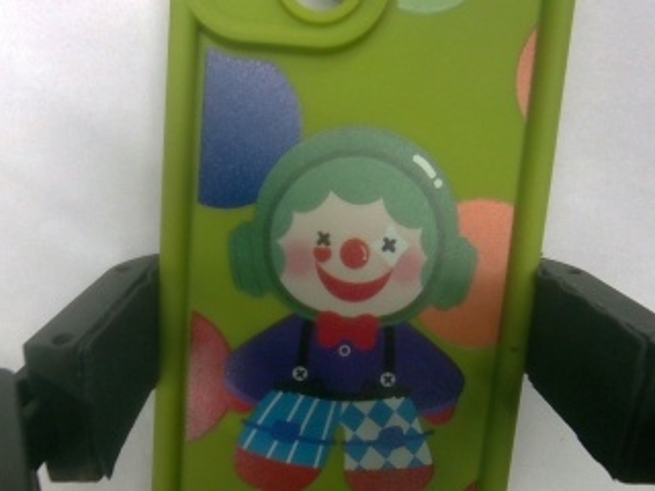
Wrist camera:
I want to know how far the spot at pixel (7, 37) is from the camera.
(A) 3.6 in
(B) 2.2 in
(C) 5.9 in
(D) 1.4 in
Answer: (A) 3.6 in
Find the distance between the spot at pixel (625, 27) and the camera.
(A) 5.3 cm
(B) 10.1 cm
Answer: (B) 10.1 cm
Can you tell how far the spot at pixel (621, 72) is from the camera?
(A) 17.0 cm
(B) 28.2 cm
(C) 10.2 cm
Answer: (C) 10.2 cm
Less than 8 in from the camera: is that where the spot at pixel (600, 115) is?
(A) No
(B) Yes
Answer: (B) Yes
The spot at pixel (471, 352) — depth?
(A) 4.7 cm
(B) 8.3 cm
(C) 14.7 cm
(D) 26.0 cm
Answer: (B) 8.3 cm
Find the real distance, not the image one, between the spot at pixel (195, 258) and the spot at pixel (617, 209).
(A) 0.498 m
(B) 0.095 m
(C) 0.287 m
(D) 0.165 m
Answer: (B) 0.095 m
